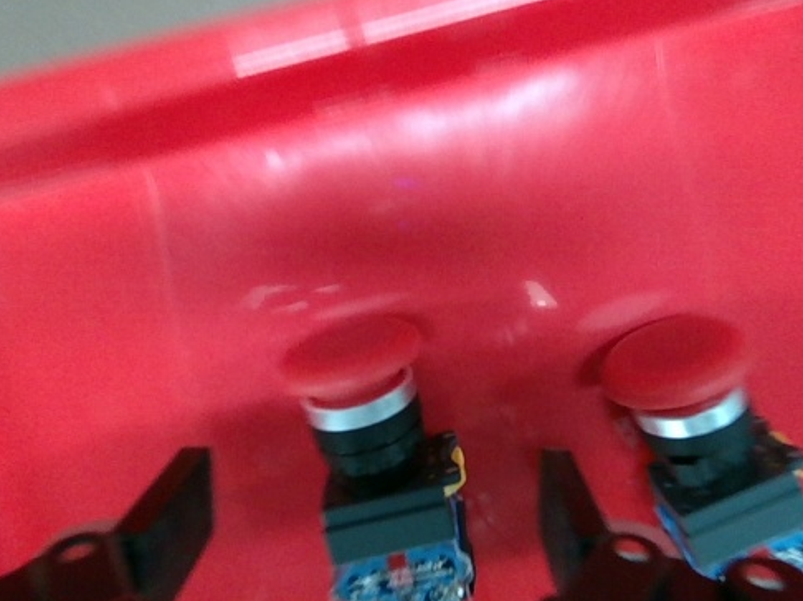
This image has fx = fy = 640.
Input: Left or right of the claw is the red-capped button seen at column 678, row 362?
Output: To center on the red-capped button seen at column 678, row 362, the arm must translate right.
